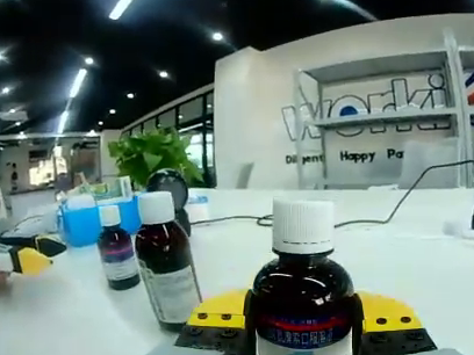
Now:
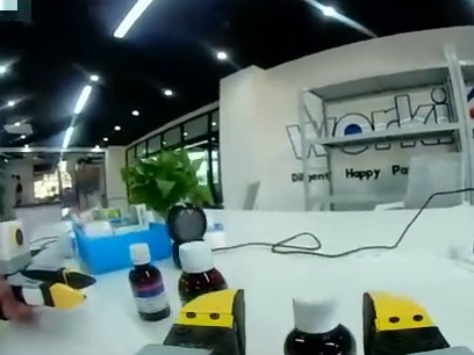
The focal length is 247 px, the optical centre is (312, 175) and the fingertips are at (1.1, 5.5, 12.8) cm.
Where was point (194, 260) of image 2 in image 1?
[155, 213]
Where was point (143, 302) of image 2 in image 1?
[111, 268]
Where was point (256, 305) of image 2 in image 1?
[239, 278]
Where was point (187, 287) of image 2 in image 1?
[143, 241]
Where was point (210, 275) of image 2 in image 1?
[170, 229]
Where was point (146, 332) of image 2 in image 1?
[117, 302]
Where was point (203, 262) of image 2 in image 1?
[165, 216]
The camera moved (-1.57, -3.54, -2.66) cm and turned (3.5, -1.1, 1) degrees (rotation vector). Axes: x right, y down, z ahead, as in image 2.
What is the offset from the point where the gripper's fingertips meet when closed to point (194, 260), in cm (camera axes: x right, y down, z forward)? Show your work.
In image 1: (155, 213)
Lens distortion: too large to triangulate
Depth by eye ~ 18.3 cm
Right of the camera ~ -9.9 cm
Down from the camera ~ 7.2 cm
From the fingertips = (right, down, depth) - fingertips = (-9.9, 7.2, 18.3) - (1.1, 5.5, 12.8) = (-11.0, 1.7, 5.5) cm
Between the fingers? no
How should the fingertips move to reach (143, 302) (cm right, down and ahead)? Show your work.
In image 1: (111, 268)
Lens distortion: too large to triangulate
Depth by eye ~ 22.5 cm
Right of the camera ~ -21.1 cm
Down from the camera ~ 15.9 cm
From the fingertips = (right, down, depth) - fingertips = (-21.1, 15.9, 22.5) - (1.1, 5.5, 12.8) = (-22.2, 10.4, 9.7) cm
Between the fingers? no
